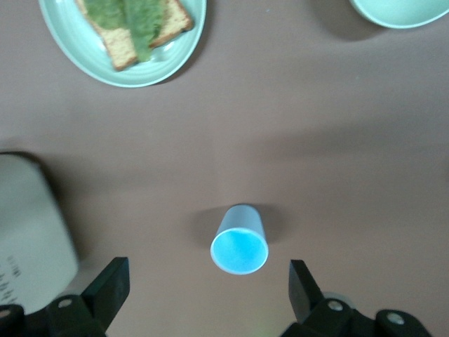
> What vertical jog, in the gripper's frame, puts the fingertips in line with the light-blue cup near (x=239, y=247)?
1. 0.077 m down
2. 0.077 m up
1
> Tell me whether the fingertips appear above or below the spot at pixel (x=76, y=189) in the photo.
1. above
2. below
2
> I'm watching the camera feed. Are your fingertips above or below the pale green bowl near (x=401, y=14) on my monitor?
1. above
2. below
2
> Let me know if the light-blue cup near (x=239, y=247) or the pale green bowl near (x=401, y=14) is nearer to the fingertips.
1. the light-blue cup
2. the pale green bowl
1
